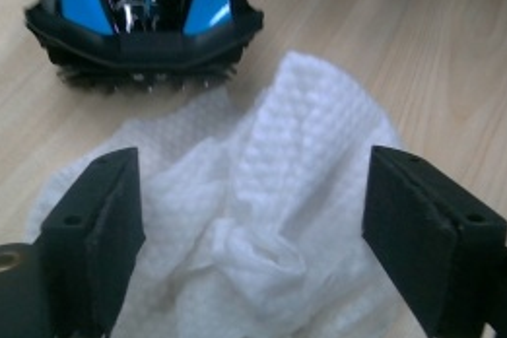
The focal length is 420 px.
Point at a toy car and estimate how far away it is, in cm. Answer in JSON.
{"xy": [142, 18], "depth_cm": 13.2}
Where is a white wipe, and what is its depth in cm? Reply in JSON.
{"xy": [261, 302], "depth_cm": 9.3}
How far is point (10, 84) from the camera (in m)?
0.145
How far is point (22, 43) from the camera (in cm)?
15.4
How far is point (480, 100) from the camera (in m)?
0.169
